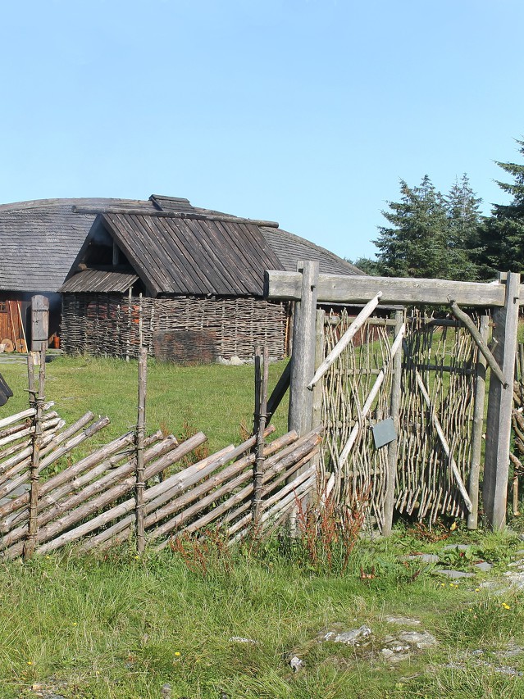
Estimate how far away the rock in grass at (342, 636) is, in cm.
473.8
